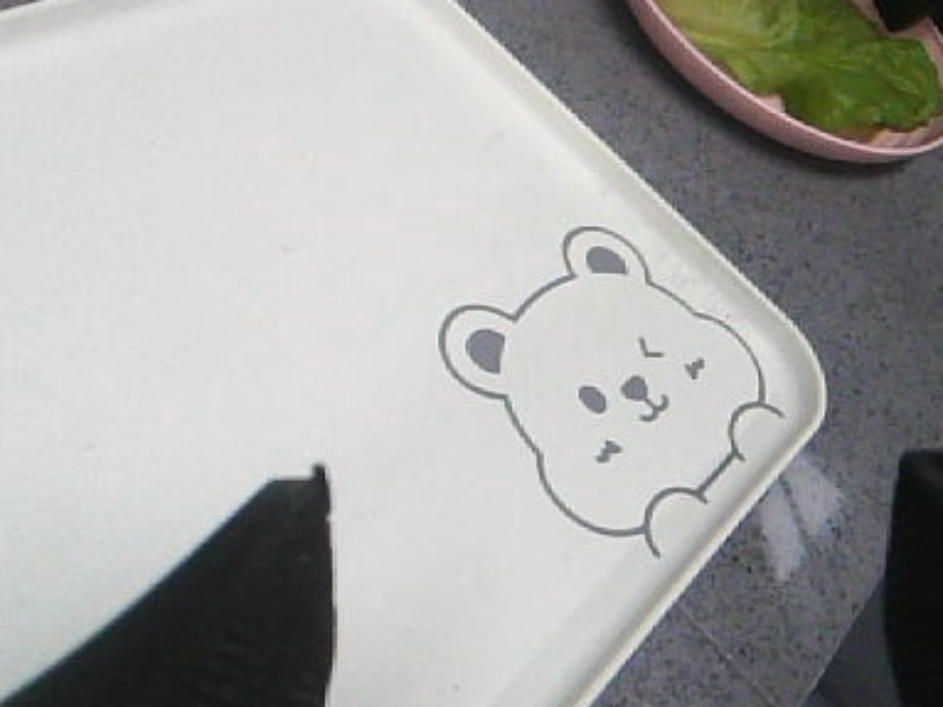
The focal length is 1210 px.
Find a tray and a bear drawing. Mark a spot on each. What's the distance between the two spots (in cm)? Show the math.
Tray: pixel (215, 227), depth ≈ 37.5 cm
Bear drawing: pixel (624, 387), depth ≈ 40.7 cm
Offset across the image ≈ 13.7 cm
Depth offset = 40.7 - 37.5 = 3.2 cm
Straight-line distance = sqrt(offset across the image^2 + depth offset^2) = sqrt(13.7^2 + 3.2^2) = 14.1 cm
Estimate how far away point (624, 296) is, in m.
0.435
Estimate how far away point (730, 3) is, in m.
0.573
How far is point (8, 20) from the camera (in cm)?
38.0
